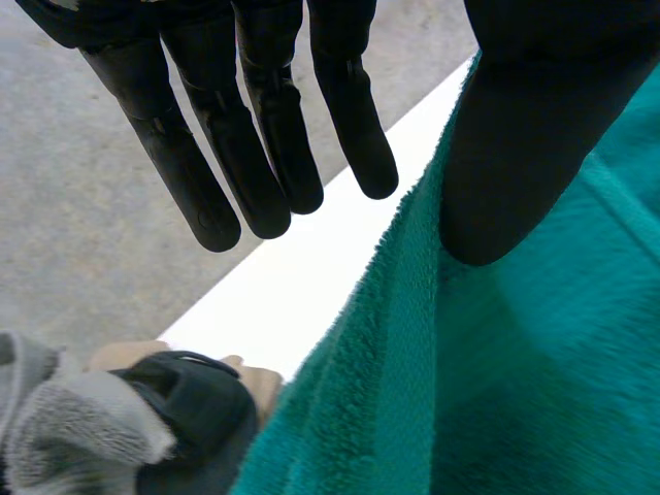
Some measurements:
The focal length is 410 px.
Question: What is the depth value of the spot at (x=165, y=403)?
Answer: Seen from the camera, the spot at (x=165, y=403) lies at a depth of 20.0 centimetres.

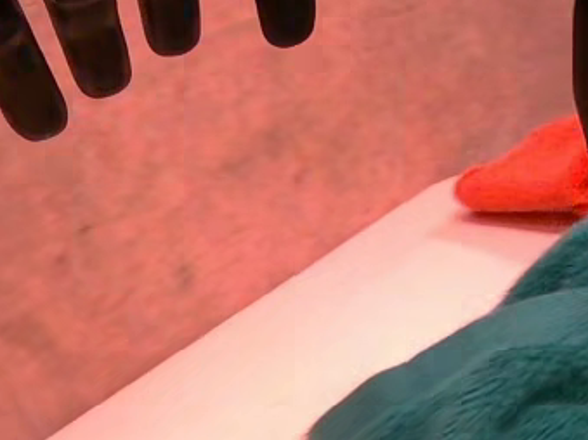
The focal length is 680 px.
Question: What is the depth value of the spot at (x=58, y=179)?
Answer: Seen from the camera, the spot at (x=58, y=179) lies at a depth of 69.8 centimetres.

